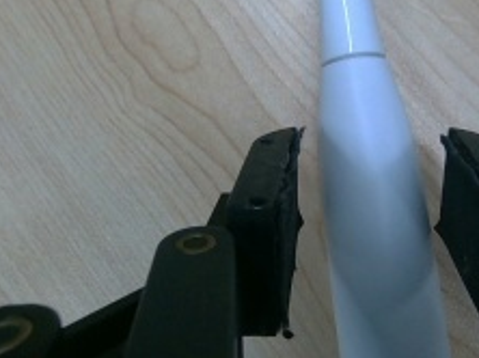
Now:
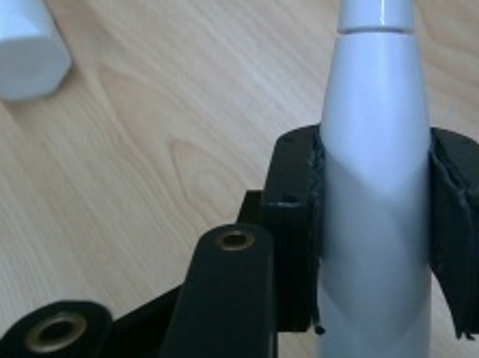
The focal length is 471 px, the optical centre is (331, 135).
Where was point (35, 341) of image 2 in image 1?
on the gripper
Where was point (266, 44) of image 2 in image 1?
out of view
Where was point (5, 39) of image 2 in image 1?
out of view
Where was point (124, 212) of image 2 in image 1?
[24, 50]
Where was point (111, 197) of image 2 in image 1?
[4, 26]
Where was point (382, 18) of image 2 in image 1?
moved
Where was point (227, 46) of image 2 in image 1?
out of view
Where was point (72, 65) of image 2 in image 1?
out of view
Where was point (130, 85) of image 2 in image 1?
out of view
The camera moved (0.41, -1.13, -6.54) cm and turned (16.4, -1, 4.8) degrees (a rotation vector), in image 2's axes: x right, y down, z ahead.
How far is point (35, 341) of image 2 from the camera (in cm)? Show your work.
Same point in image 1: it moves with the camera, so can't triangulate
Estimated depth ≈ 5.5 cm
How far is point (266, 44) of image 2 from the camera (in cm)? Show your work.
Same point in image 1: out of view, so can't triangulate
Estimated depth ≈ 22.3 cm
